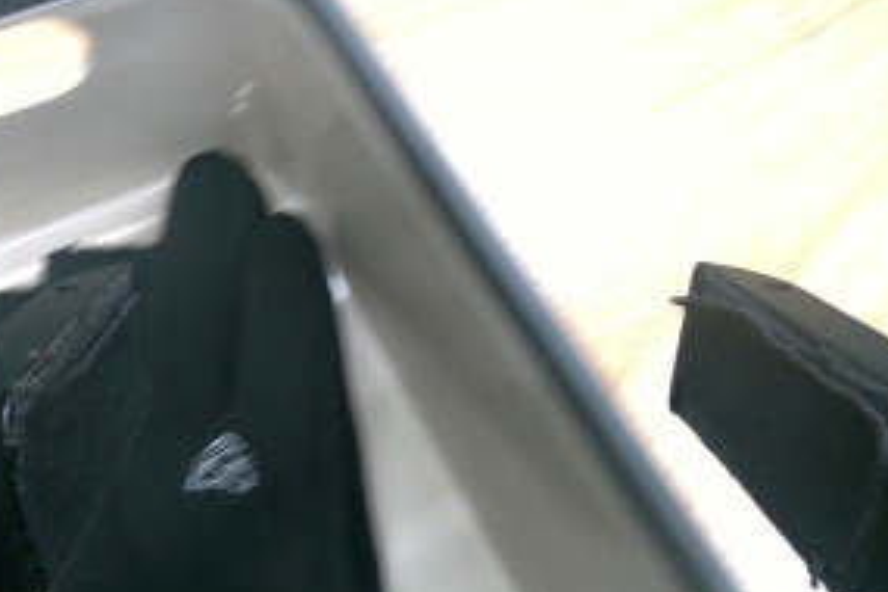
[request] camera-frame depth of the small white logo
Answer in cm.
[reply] 19.0
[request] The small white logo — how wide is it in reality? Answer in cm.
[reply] 1.8
